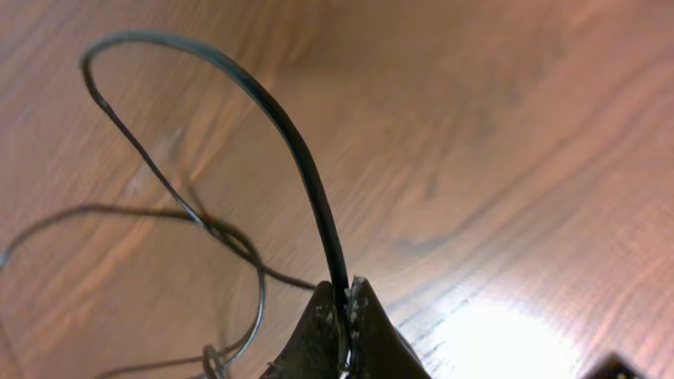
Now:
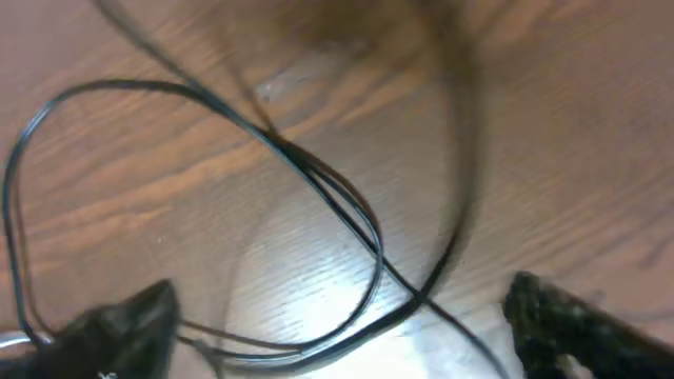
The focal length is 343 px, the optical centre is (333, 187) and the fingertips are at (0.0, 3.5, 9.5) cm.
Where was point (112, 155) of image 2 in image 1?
[51, 271]
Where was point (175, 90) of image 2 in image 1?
[78, 210]
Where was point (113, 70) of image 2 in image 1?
[35, 215]
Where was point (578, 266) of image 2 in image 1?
[386, 217]
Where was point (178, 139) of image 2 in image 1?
[90, 241]
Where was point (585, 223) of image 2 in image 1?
[375, 184]
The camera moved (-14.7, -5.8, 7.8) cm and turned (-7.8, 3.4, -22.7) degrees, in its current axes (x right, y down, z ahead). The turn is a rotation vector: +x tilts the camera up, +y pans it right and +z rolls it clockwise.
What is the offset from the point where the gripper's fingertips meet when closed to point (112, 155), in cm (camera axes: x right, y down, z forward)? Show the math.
Match in image 1: (51, 271)
Lens distortion: small
Without the rotation = (51, 271) rotated by (7.8, -3.4, 22.7) degrees = (14, 103)
Parallax in x = 14 − 112 = -98 px
Pixels from centre = 14 − 333 = -319 px
Depth = (focal length × move right − pixels from centre × move ahead) / parallax = (343 × (-14.7) − (-319) × 7.8) / (-98) = (-5042.1 − (-2488.2)) / (-98) = -2553.9 / (-98) = 26.1 cm
Right of the camera ≈ -17.1 cm
Down from the camera ≈ -2.5 cm
From the fingertips = (right, down, depth) − fingertips = (-17.1, -2.5, 26.1) − (0.0, 3.5, 9.5) = (-17.1, -6.0, 16.6) cm
If I closed now, would that point be between the fingertips? no
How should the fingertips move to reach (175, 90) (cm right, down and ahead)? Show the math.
Match in image 1: (78, 210)
Lens distortion: small
Without the rotation = (78, 210) rotated by (7.8, -3.4, 22.7) degrees = (61, 53)
Parallax in x = 61 − 175 = -114 px
Pixels from centre = 61 − 333 = -272 px
Depth = (focal length × move right − pixels from centre × move ahead) / parallax = (343 × (-14.7) − (-272) × 7.8) / (-114) = (-5042.1 − (-2121.6)) / (-114) = -2920.5 / (-114) = 25.6 cm
Right of the camera ≈ -11.9 cm
Down from the camera ≈ -7.4 cm
From the fingertips = (right, down, depth) − fingertips = (-11.9, -7.4, 25.6) − (0.0, 3.5, 9.5) = (-11.9, -10.9, 16.1) cm
If I closed now, would that point be between the fingertips? no
